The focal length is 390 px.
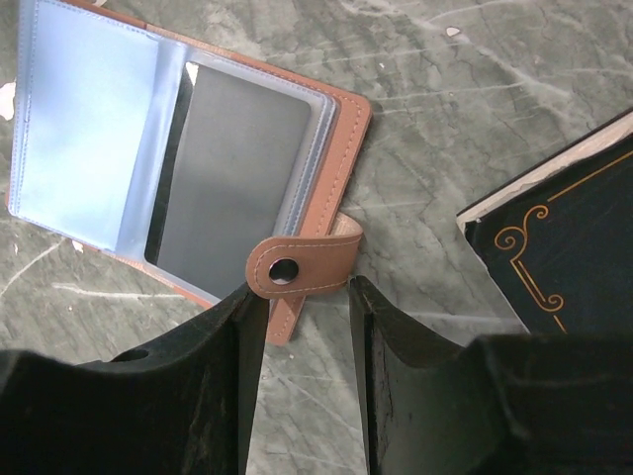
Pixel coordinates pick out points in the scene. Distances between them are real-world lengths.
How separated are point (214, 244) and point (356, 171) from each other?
0.070 metres

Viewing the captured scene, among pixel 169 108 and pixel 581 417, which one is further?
pixel 169 108

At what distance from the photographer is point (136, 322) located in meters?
0.193

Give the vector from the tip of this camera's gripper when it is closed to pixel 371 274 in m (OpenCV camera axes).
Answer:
(0.021, -0.001, 0.001)

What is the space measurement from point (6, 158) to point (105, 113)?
0.084 m

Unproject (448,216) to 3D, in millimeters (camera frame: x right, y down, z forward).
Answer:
(44, -7, 138)

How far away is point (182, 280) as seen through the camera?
17.6 centimetres

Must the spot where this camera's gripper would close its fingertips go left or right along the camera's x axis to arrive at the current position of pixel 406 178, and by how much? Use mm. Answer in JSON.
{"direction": "right", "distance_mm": 33}

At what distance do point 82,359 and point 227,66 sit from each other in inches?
6.90

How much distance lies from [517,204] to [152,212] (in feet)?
0.468

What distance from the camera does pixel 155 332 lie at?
191 mm

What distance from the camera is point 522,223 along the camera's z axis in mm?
111

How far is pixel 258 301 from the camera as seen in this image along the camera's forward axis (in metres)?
0.131

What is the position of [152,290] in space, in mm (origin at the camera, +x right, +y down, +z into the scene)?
(-82, 27, 187)

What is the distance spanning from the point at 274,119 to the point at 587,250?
11.4 centimetres

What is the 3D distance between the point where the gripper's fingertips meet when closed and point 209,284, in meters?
0.054

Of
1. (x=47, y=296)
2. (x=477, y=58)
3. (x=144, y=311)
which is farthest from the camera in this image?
(x=47, y=296)

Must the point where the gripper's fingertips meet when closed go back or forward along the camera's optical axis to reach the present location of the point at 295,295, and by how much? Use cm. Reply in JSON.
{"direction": "back", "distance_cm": 2.0}

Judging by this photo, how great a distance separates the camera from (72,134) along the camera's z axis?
168 mm

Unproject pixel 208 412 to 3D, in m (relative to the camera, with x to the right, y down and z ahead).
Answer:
(-0.022, 0.034, 0.073)

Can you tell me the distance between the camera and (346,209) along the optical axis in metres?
0.149

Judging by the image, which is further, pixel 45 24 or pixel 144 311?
pixel 144 311

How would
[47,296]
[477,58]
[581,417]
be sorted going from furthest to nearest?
[47,296] > [477,58] > [581,417]

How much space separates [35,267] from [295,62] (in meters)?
0.180

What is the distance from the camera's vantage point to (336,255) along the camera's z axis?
0.134 m

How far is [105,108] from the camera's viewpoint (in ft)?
0.531
